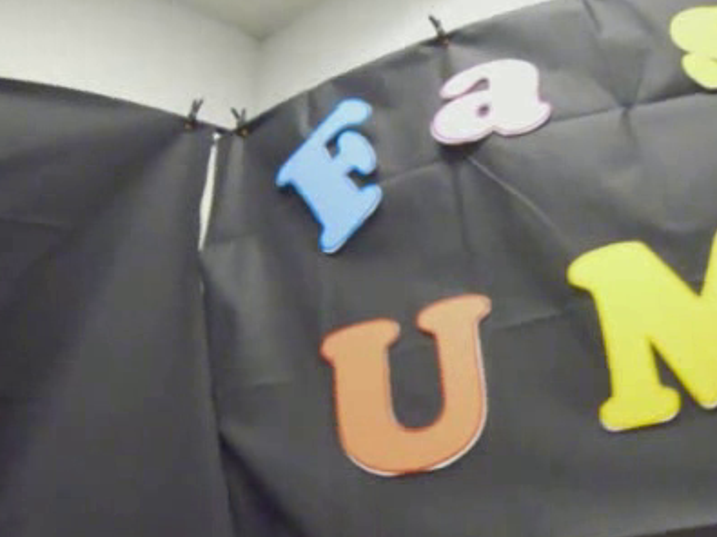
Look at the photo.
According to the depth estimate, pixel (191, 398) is 120 centimetres from the camera.
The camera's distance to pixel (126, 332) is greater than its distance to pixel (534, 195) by 22 centimetres.
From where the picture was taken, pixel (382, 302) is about 108 centimetres away.
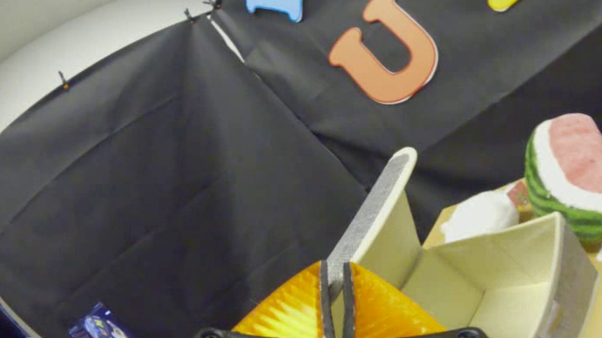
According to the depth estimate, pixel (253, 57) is 110 centimetres from the camera.
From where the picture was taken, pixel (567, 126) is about 29 centimetres away.
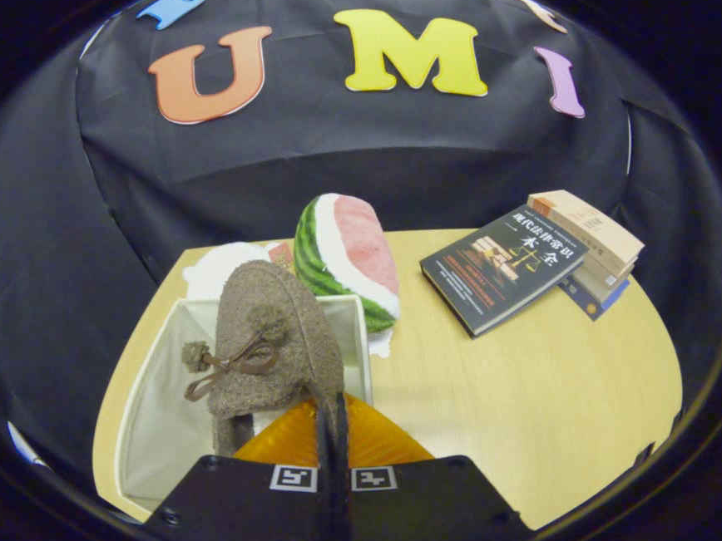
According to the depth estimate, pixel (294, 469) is 6 centimetres from the camera.
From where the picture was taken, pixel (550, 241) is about 38 centimetres away.
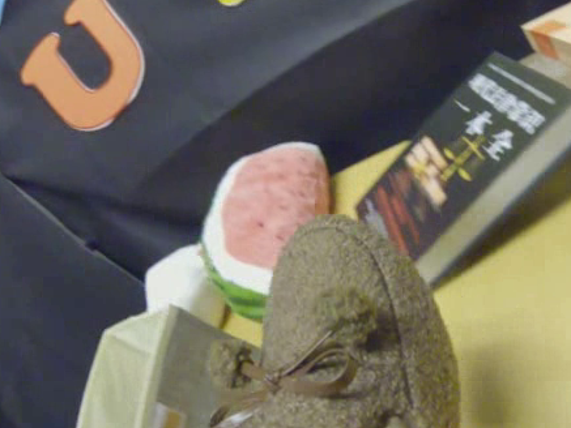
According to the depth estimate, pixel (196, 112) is 79 centimetres from the camera.
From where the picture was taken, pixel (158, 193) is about 95 centimetres away.
